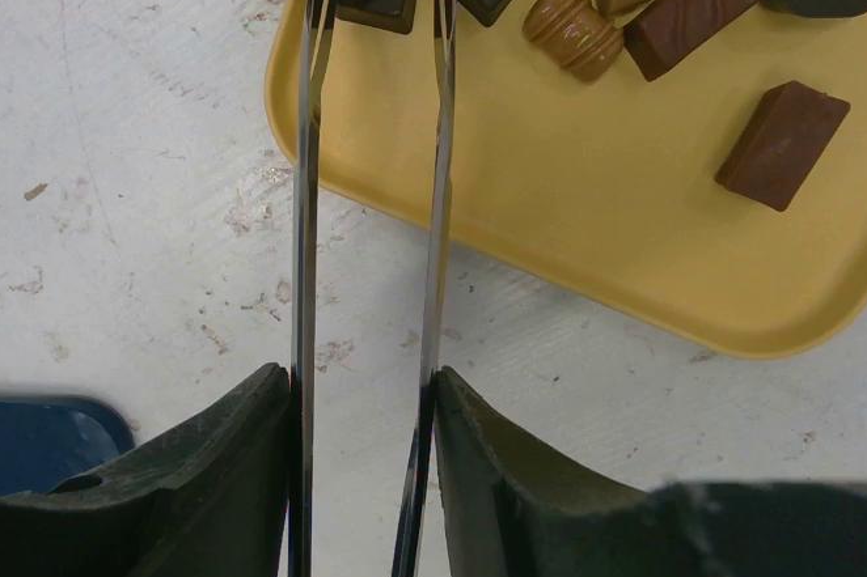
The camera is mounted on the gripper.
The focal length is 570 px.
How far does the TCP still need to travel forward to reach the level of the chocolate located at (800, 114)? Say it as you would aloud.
Eight centimetres.
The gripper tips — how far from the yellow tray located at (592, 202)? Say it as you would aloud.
Eleven centimetres.
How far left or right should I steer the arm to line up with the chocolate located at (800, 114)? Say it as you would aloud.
Right: thirteen centimetres.
